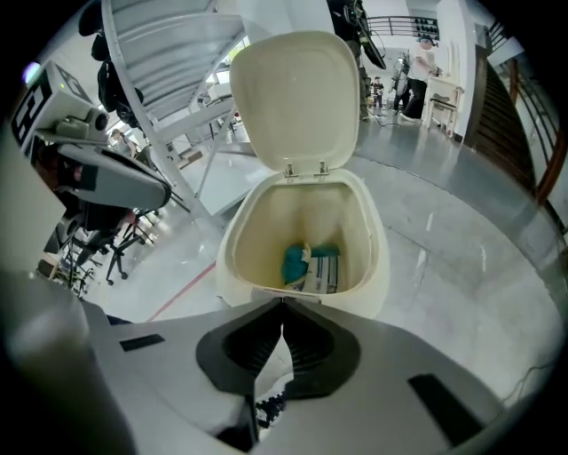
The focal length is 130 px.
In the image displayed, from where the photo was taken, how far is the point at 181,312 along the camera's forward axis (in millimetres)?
492

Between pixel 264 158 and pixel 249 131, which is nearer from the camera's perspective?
pixel 249 131

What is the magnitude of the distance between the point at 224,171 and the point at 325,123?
3.531 ft

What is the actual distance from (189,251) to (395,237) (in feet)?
3.89

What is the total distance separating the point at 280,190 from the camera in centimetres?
28.9

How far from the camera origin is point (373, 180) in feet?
1.65

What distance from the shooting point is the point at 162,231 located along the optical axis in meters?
1.00

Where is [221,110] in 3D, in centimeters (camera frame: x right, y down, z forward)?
(-26.0, -48.8, 41.3)

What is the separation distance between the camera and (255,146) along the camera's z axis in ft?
0.76

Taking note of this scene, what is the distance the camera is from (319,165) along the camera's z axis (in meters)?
0.25

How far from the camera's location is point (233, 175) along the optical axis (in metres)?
0.93

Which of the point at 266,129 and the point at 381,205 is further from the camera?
the point at 381,205

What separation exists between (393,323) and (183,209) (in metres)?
1.73

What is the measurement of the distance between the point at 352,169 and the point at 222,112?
0.62 metres

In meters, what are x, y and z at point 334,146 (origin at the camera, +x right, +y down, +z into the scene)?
(0.093, -0.154, 0.218)

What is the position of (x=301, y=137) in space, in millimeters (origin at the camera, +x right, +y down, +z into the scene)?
(32, -170, 219)

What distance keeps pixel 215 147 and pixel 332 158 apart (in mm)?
472

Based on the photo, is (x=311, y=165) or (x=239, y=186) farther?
(x=239, y=186)

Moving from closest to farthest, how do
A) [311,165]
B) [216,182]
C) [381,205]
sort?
[311,165] < [381,205] < [216,182]

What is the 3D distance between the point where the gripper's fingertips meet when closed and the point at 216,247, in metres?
0.75

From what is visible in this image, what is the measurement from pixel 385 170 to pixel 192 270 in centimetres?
106.8

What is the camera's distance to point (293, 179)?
0.27 meters

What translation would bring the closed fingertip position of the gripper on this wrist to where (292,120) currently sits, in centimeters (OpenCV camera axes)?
(2.2, -24.6, 9.2)

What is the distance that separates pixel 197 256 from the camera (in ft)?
2.37

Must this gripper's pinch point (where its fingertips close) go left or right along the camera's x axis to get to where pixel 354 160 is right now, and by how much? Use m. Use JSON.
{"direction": "right", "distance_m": 0.318}

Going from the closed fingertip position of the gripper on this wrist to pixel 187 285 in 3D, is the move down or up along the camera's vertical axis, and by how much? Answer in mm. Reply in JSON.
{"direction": "down", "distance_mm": 254}

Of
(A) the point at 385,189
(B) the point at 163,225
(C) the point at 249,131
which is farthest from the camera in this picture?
(B) the point at 163,225
